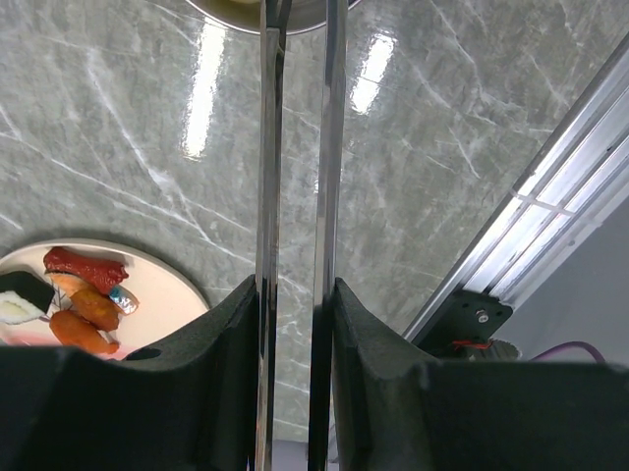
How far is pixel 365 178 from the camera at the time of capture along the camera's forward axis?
29.2cm

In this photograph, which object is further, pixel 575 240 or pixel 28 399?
pixel 575 240

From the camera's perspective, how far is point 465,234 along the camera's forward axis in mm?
330

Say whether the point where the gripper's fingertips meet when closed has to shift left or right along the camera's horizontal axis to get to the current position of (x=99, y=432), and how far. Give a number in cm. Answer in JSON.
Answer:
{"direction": "left", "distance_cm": 1.7}

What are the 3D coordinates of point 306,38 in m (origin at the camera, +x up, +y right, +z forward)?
(0.121, -0.004, 0.231)

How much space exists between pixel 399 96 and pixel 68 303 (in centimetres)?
33.9

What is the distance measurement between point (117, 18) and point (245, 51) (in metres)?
0.07

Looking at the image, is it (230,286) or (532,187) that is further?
(230,286)

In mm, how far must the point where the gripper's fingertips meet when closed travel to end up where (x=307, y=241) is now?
180

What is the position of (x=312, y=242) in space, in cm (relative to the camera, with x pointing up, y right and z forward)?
(-0.4, -0.1, 33.0)

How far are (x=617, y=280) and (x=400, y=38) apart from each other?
323mm

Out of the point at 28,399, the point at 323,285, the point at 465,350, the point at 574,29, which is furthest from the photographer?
the point at 465,350

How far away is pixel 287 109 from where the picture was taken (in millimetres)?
257

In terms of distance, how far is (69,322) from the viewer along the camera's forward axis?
34.0cm

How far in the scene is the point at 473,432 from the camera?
3.0 centimetres

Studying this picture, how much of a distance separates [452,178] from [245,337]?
242mm

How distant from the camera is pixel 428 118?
0.869 ft

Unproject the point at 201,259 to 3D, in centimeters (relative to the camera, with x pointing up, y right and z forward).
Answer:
(-1.9, -9.7, 33.6)

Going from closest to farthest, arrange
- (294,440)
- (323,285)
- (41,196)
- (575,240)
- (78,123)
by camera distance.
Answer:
1. (323,285)
2. (78,123)
3. (41,196)
4. (575,240)
5. (294,440)

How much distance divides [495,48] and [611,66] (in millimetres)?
80

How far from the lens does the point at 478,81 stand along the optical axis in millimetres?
251

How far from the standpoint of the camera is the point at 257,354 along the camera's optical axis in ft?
0.40

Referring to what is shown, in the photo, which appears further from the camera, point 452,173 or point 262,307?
point 452,173

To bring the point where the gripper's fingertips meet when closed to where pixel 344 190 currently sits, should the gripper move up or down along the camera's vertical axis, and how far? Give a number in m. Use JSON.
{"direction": "up", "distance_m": 0.054}

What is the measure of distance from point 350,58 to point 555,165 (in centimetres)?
17.8

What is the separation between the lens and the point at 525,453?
0.096 ft

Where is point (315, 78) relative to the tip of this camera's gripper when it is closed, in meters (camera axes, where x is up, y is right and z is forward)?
(0.120, 0.008, 0.097)
